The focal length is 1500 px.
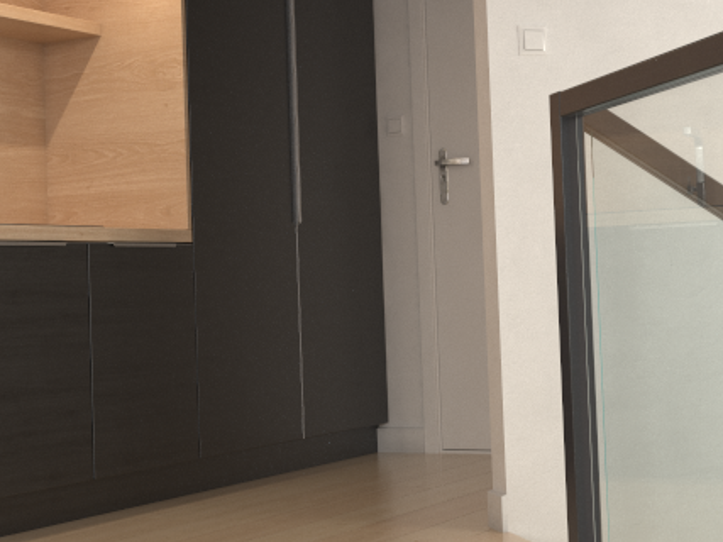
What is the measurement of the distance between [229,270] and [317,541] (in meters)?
1.39

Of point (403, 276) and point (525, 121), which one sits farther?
point (403, 276)

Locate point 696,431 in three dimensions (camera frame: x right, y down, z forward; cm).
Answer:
(54, 26, 241)

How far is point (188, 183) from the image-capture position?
4855 mm

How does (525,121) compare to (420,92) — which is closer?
(525,121)

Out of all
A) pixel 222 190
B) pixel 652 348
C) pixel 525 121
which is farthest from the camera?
pixel 222 190

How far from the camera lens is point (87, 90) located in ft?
16.6

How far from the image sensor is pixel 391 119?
586cm

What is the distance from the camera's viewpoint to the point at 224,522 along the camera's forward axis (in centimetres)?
425

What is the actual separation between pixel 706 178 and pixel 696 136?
75 mm

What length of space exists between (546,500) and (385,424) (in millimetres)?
2050

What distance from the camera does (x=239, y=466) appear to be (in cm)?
512

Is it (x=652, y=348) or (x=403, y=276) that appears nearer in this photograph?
(x=652, y=348)

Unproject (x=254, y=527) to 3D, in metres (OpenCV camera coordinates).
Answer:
(-0.29, 0.70, 4.13)

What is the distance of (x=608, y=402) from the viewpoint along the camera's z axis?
2.75m

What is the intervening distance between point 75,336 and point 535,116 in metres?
1.49

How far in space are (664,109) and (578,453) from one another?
2.42ft

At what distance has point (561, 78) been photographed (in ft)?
12.8

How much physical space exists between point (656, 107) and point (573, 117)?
1.27 ft

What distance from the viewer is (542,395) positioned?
3886 mm

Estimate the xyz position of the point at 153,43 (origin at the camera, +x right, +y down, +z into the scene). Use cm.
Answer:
(-68, -74, 491)

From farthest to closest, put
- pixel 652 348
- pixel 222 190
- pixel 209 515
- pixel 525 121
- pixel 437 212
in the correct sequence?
pixel 437 212 > pixel 222 190 > pixel 209 515 > pixel 525 121 > pixel 652 348

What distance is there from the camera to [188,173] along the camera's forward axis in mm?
4856
